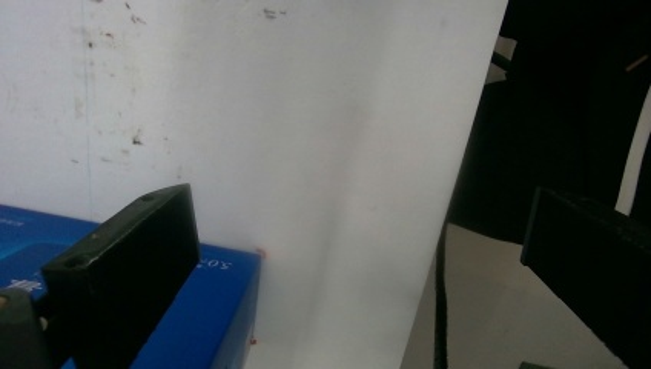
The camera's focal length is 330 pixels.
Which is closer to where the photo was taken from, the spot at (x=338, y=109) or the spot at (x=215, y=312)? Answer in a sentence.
Looking at the spot at (x=338, y=109) and the spot at (x=215, y=312), what sits nearer the lens is the spot at (x=215, y=312).
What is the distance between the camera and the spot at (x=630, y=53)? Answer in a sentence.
The spot at (x=630, y=53) has a depth from the camera of 311 mm.
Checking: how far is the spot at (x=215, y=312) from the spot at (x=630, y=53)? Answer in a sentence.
distance from the spot at (x=215, y=312) to the spot at (x=630, y=53) is roughly 422 mm
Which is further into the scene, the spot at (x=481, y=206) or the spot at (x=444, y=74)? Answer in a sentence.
Ranking the spot at (x=481, y=206) and the spot at (x=444, y=74) by depth, the farther comes out as the spot at (x=481, y=206).
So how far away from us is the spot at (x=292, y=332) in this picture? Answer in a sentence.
In this image, the depth of the spot at (x=292, y=332) is roughly 309 mm.
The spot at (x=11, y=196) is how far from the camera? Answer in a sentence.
From the look of it, the spot at (x=11, y=196) is 284 mm from the camera.
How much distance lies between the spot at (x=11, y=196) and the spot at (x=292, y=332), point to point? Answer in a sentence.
The Euclidean distance from the spot at (x=11, y=196) to the spot at (x=292, y=332) measures 272 mm.
